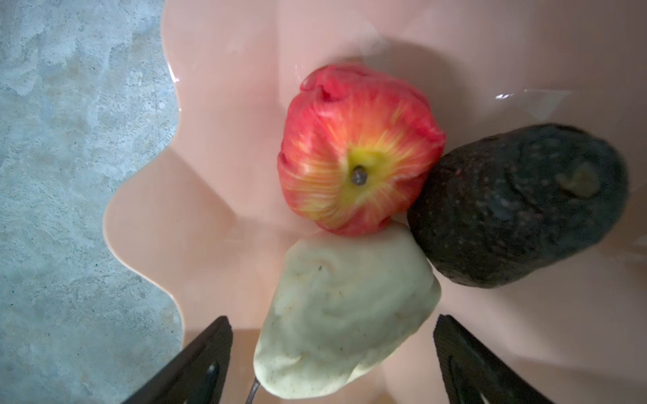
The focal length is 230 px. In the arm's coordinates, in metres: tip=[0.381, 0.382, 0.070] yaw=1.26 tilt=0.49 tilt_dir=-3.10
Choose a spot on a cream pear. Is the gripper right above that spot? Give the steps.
Cream pear: at (343, 315)
Where the gripper would land: (330, 328)
Offset right in the picture ~ 0.006 m
Offset up in the picture ~ 0.010 m
Picture right, in the arm's axes = (cos(yaw), sin(yaw)) = (cos(1.26), sin(1.26)) = (0.306, 0.952)
Picture up, in the arm's axes = (-sin(yaw), cos(yaw)) = (-0.952, 0.306)
Move = offset right * picture right + offset up * picture up = 0.006 * (0.306, 0.952) + 0.010 * (-0.952, 0.306) = (-0.008, 0.009) m
New position = tip + move = (0.381, 0.382) + (-0.008, 0.009) = (0.373, 0.391) m
Length of the move = sqrt((-0.008)**2 + 0.009**2) = 0.012 m
Lined up (within 0.02 m)? 0.012 < 0.02, so yes
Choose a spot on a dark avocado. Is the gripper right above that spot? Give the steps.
Dark avocado: at (518, 206)
Where the gripper would land: (330, 328)
Offset right in the picture ~ 0.060 m
Offset up in the picture ~ 0.049 m
Picture right, in the arm's axes = (cos(yaw), sin(yaw)) = (cos(1.26), sin(1.26)) = (0.306, 0.952)
Picture up, in the arm's axes = (-sin(yaw), cos(yaw)) = (-0.952, 0.306)
Move = offset right * picture right + offset up * picture up = 0.060 * (0.306, 0.952) + 0.049 * (-0.952, 0.306) = (-0.028, 0.072) m
New position = tip + move = (0.381, 0.382) + (-0.028, 0.072) = (0.353, 0.454) m
Length of the move = sqrt((-0.028)**2 + 0.072**2) = 0.077 m
Lined up (within 0.02 m)? 0.077 >= 0.02, so no
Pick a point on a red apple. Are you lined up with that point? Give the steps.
Red apple: at (357, 157)
Where the gripper would land: (330, 328)
Offset right in the picture ~ 0.012 m
Offset up in the picture ~ 0.064 m
Picture right, in the arm's axes = (cos(yaw), sin(yaw)) = (cos(1.26), sin(1.26)) = (0.306, 0.952)
Picture up, in the arm's axes = (-sin(yaw), cos(yaw)) = (-0.952, 0.306)
Move = offset right * picture right + offset up * picture up = 0.012 * (0.306, 0.952) + 0.064 * (-0.952, 0.306) = (-0.057, 0.031) m
New position = tip + move = (0.381, 0.382) + (-0.057, 0.031) = (0.324, 0.413) m
Length of the move = sqrt((-0.057)**2 + 0.031**2) = 0.065 m
Lined up (within 0.02 m)? 0.065 >= 0.02, so no
